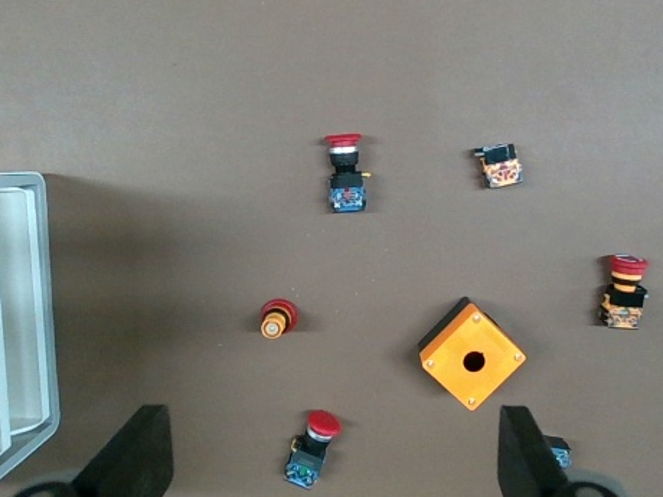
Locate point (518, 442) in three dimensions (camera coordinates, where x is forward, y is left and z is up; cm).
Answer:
(12.7, -4.3, -4.5)

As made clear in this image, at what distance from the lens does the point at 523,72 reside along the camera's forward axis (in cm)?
55.2

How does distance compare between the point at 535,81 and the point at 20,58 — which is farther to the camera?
the point at 20,58

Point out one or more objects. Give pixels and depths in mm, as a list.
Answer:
- red-capped push button (313, 448): 614 mm

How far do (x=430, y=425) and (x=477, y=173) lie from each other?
284 mm

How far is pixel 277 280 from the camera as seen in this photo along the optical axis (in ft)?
1.99

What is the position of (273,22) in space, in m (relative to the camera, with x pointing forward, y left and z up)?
(0.564, 0.058, 0.229)

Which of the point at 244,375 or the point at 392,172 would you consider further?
the point at 244,375

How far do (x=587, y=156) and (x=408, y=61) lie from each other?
0.21 meters

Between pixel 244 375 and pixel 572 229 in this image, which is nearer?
pixel 572 229

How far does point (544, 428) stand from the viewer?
613 millimetres

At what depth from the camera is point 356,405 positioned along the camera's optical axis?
0.62 m

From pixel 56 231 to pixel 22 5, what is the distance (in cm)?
23.0

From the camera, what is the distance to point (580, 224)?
0.57m

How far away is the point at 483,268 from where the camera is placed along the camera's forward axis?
0.59 m

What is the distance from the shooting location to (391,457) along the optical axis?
0.63 metres

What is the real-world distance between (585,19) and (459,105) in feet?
0.51

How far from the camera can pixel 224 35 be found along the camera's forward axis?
56.9cm
